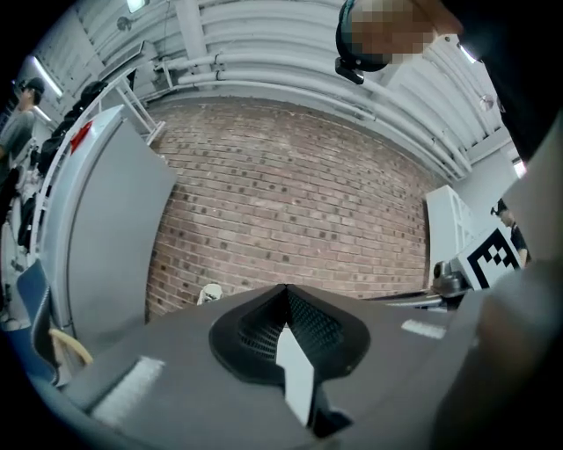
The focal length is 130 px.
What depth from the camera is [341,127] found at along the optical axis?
3.254ft

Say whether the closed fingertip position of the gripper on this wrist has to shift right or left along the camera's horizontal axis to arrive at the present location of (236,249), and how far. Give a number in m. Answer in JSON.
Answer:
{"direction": "left", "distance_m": 0.264}

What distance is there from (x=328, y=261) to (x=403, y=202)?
0.874 meters

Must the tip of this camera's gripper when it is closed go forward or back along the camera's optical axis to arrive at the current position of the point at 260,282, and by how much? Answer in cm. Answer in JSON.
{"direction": "forward", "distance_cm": 55.8}

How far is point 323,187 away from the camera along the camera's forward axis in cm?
82.6

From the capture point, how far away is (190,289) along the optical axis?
23.95 inches

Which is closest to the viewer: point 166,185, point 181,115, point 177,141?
point 166,185

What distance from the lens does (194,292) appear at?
0.609m

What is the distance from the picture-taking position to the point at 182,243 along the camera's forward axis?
656mm

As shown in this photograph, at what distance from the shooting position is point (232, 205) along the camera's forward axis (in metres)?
0.736

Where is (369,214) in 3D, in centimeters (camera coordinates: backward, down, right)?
(-83.1, -5.5, 60.2)

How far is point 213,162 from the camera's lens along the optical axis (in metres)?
0.780

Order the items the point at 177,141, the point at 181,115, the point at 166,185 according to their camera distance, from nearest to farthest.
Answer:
the point at 166,185
the point at 177,141
the point at 181,115

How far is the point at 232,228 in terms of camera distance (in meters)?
0.710

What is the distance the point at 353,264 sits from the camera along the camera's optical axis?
2.447 feet

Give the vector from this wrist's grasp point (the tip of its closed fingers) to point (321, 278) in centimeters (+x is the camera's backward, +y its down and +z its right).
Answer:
(-59.8, 26.8, 20.9)

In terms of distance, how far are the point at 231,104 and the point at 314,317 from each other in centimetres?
149.8

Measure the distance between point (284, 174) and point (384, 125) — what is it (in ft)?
3.774

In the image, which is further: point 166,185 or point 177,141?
point 177,141

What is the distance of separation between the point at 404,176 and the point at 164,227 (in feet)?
6.472

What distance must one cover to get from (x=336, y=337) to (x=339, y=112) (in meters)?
1.566

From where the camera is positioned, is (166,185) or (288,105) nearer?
(166,185)

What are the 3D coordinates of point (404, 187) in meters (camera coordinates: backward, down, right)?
(-0.940, -0.311, 1.094)

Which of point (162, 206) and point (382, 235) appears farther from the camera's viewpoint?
point (382, 235)

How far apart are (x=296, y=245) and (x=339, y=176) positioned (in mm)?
573

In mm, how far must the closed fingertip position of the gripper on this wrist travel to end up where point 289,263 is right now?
622

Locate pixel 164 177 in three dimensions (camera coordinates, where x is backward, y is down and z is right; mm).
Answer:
(-559, -245, -650)
